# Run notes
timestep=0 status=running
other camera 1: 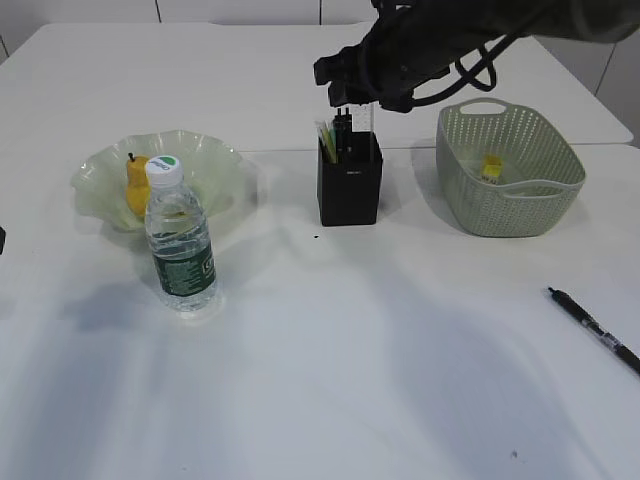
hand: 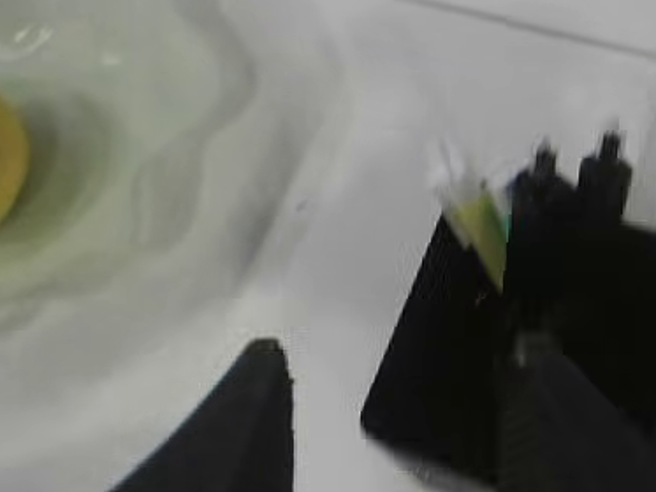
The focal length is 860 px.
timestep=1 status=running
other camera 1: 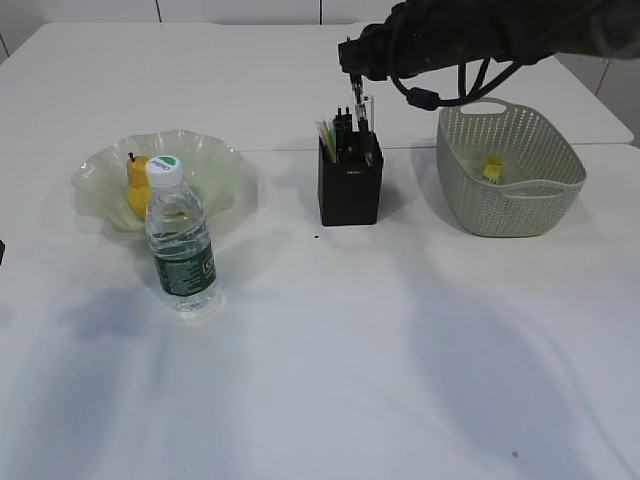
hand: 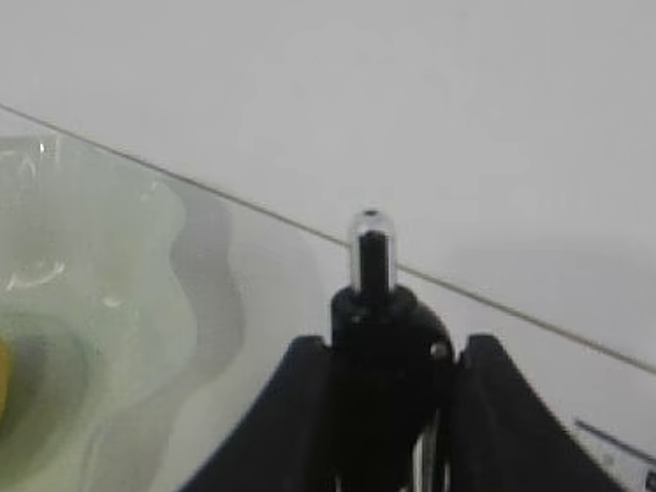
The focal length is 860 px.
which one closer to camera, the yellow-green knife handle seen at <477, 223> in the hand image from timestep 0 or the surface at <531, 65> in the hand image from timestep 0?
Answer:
the yellow-green knife handle seen at <477, 223> in the hand image from timestep 0
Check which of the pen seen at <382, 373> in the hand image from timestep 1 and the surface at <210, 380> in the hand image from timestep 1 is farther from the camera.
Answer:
the surface at <210, 380> in the hand image from timestep 1
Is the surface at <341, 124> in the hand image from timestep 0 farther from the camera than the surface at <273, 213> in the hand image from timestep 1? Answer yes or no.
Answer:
no
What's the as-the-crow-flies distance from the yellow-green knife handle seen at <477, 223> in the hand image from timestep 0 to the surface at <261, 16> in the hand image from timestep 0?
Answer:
~21.6 cm
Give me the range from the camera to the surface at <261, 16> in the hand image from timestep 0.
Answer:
~38.8 cm
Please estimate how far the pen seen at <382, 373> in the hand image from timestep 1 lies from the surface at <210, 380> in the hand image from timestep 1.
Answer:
~27.6 cm
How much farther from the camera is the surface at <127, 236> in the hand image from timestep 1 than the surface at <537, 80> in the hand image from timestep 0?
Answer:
5.2 cm
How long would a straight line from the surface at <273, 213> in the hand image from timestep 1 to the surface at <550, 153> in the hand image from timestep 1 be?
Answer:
~13.9 cm
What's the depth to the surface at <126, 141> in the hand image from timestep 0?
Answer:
~37.5 cm
